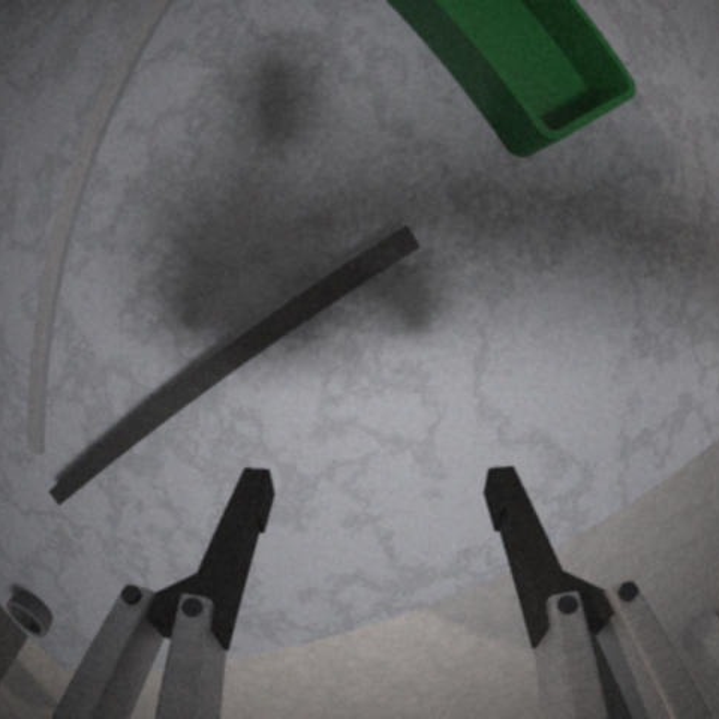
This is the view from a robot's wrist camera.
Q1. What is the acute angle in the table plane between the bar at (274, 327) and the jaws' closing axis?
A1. 32°.

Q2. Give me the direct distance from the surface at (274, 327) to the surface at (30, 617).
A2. 357 mm.

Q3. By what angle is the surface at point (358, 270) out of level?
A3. 0°.

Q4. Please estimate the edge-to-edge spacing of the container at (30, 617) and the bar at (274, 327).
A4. 142 mm.

